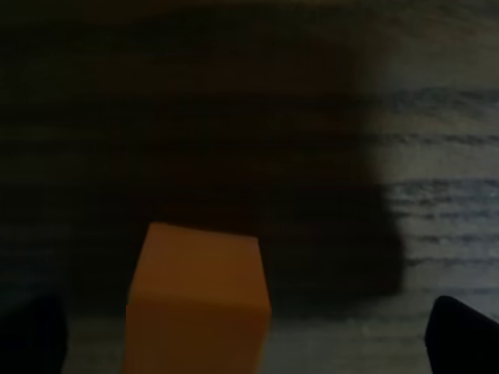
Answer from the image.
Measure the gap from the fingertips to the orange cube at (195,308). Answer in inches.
0.9

